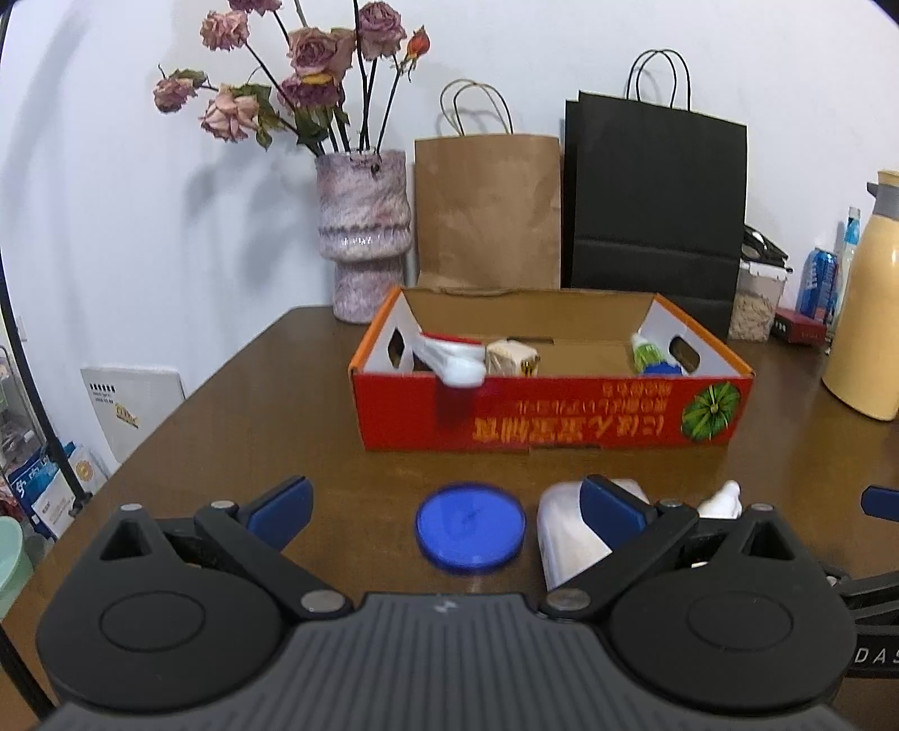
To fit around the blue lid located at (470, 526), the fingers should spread 0.07 meters.
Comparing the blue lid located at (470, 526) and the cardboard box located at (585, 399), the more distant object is the cardboard box.
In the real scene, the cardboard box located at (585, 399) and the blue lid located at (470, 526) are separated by 0.13 meters, point to point.
